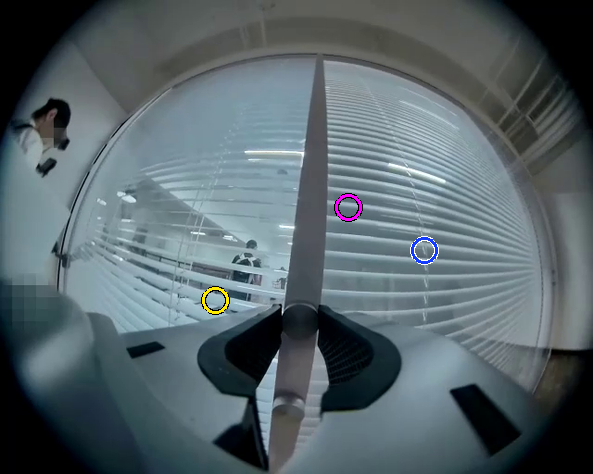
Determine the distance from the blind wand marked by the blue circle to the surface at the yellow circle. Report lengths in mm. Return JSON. {"value_mm": 252}
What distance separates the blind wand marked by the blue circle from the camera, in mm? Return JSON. {"value_mm": 135}
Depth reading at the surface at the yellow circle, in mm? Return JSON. {"value_mm": 136}
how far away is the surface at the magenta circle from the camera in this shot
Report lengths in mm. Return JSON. {"value_mm": 151}
